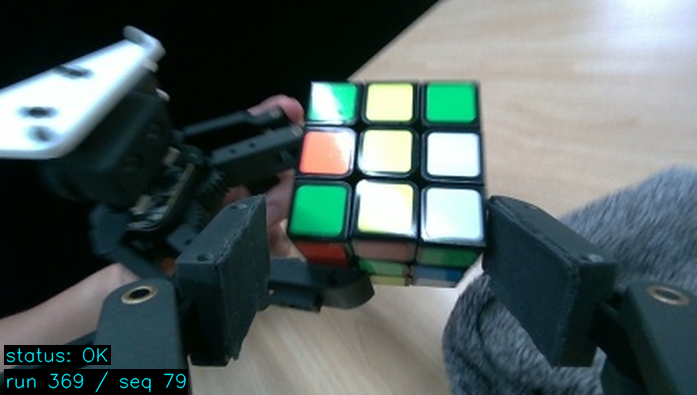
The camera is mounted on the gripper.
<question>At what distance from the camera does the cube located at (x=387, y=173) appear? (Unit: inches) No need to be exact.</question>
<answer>4 inches</answer>
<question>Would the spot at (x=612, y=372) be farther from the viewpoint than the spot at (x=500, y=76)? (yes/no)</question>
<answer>no</answer>
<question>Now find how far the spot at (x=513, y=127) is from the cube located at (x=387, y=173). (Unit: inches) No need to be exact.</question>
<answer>9 inches</answer>
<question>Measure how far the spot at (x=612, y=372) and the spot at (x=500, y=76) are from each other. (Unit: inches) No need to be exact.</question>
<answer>14 inches</answer>
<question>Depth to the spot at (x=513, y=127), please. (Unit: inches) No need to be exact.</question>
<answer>12 inches</answer>
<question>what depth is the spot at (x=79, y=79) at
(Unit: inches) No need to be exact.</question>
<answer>6 inches</answer>
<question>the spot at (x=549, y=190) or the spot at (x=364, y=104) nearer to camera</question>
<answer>the spot at (x=364, y=104)</answer>
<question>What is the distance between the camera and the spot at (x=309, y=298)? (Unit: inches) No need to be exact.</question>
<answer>5 inches</answer>
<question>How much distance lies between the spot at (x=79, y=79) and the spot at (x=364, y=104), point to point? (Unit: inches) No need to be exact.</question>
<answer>5 inches</answer>
